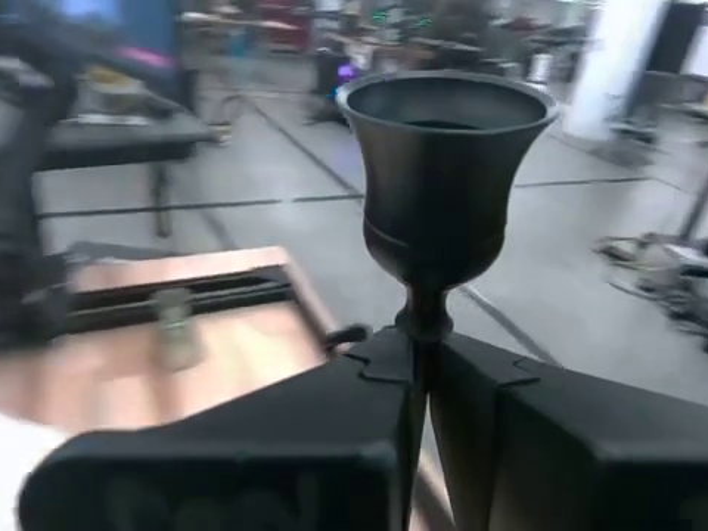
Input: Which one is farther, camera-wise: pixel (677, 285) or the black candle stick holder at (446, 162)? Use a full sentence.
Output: Of pixel (677, 285) and the black candle stick holder at (446, 162), the more remote from the camera is pixel (677, 285).
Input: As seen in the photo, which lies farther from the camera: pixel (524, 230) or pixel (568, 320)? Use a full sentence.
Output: Out of pixel (524, 230) and pixel (568, 320), the one further from the camera is pixel (524, 230).
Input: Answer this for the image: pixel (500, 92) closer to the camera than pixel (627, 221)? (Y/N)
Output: Y
